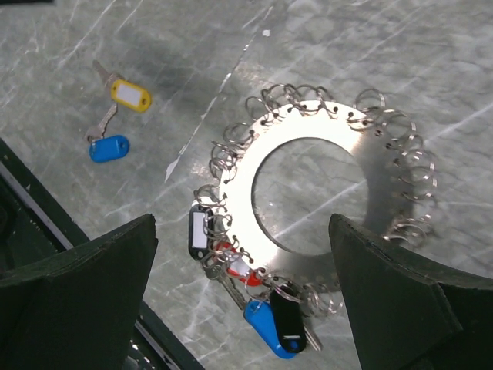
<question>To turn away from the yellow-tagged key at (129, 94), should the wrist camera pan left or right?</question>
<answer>right</answer>
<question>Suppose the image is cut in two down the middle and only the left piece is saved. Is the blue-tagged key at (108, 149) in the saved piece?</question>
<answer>yes</answer>
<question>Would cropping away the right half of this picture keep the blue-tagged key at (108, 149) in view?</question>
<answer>yes</answer>
